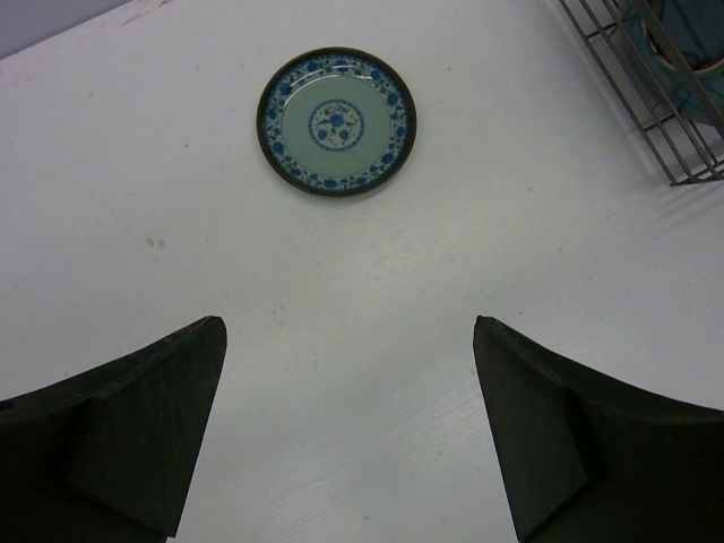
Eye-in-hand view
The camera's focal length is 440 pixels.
the small plate at pixel (336, 122)–the spot at (222, 248) distance ... 162 mm
range the spot at (225, 454) to the spot at (571, 164) ... 426 mm
depth to the small plate at pixel (336, 122) ... 426 mm
the spot at (104, 171) depth estimate ... 417 mm
sensor-to-spot at (571, 164) distance ... 435 mm
viewer distance to the spot at (225, 454) ... 389 mm
